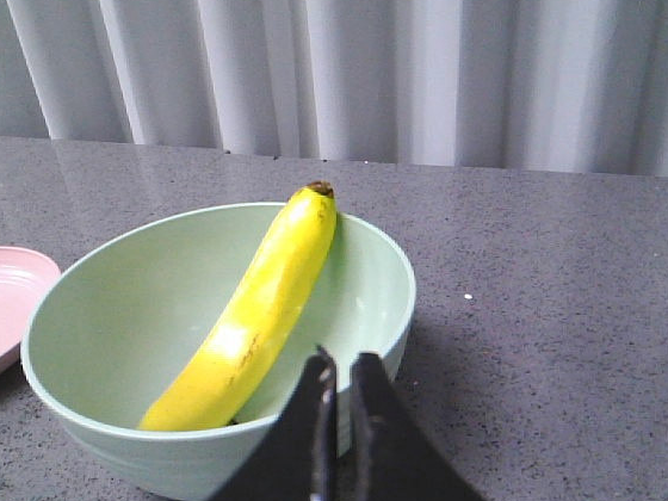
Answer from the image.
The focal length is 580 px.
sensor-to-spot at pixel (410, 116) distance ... 663 mm.
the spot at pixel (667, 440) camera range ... 318 mm.
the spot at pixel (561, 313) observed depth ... 416 mm.
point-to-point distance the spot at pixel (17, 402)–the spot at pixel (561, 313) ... 366 mm.
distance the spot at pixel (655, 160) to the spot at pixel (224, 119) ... 491 mm.
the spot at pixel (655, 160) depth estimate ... 615 mm.
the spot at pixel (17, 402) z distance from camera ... 374 mm.
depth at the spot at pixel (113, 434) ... 223 mm.
